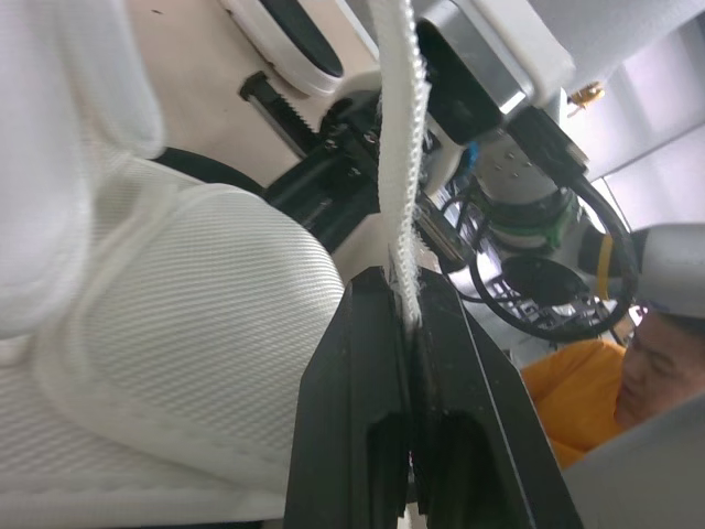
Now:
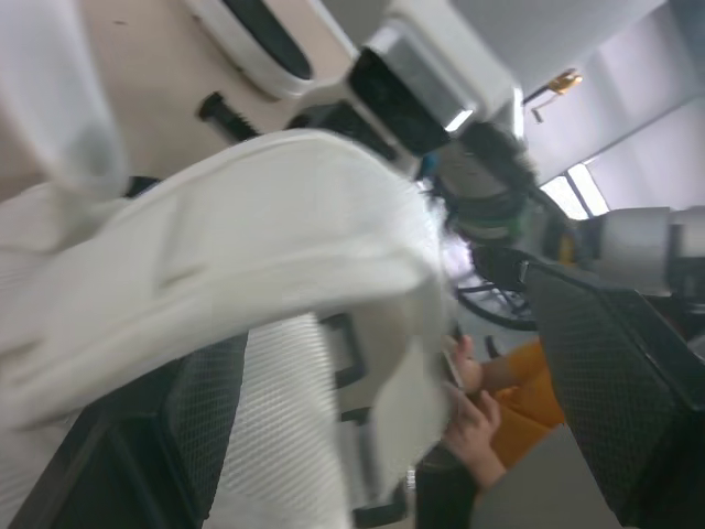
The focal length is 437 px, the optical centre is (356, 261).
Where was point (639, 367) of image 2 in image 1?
on the gripper
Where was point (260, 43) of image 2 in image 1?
[293, 39]
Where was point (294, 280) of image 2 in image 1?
moved
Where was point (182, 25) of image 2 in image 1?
[216, 18]
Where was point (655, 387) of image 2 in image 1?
on the gripper
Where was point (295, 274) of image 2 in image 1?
moved
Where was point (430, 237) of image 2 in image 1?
moved
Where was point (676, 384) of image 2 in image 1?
on the gripper
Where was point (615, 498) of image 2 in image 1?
on the gripper
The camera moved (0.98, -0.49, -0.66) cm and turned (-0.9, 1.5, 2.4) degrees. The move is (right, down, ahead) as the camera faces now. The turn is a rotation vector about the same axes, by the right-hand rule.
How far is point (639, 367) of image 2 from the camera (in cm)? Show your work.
Match in image 1: it moves with the camera, so can't triangulate
Estimated depth ≈ 6.2 cm
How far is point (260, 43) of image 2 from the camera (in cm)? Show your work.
Match in image 1: (293, 39)
Lens distortion: small
Without the rotation = (293, 39) rotated by (0.9, -1.5, -2.4) degrees = (271, 32)
Parallax in x = 271 - 260 = 11 px
Pixels from centre = 271 - 356 = -85 px
Depth = (focal length * move right - pixels from centre * move ahead) / parallax = (437 * 0.98 - (-85) * (-0.66)) / 11 = (428.26 - 56.1) / 11 = 372.16 / 11 = 33.8 cm
